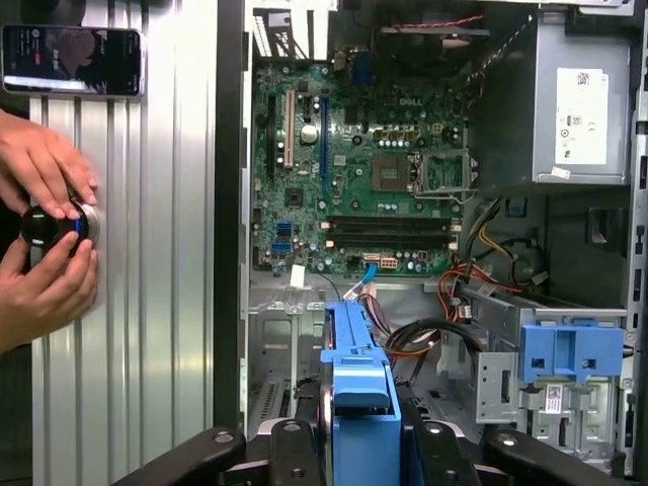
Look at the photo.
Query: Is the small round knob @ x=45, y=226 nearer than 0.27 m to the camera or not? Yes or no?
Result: no
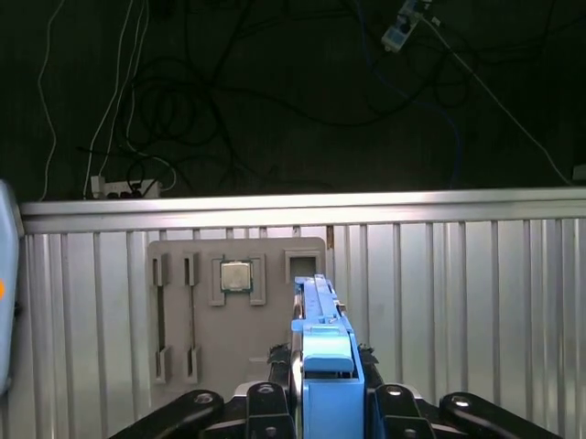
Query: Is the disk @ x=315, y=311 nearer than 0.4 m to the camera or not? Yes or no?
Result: yes
